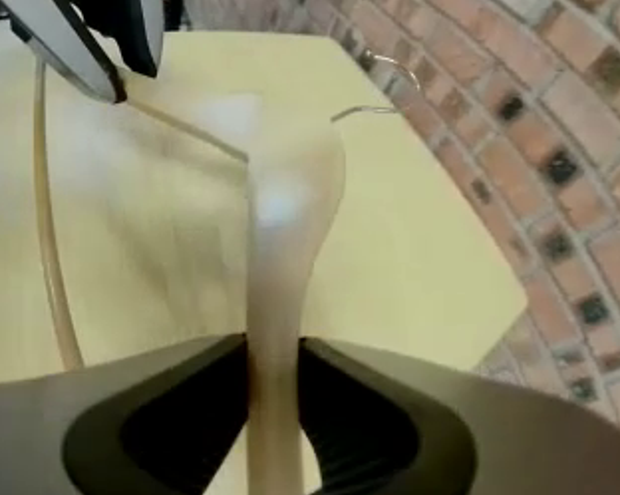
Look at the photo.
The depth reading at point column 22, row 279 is 7.1 in.
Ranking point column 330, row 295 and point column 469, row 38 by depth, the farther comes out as point column 469, row 38.
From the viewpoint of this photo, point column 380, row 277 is 12.0 in away.
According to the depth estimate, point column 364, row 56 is 19.3 in from the camera.
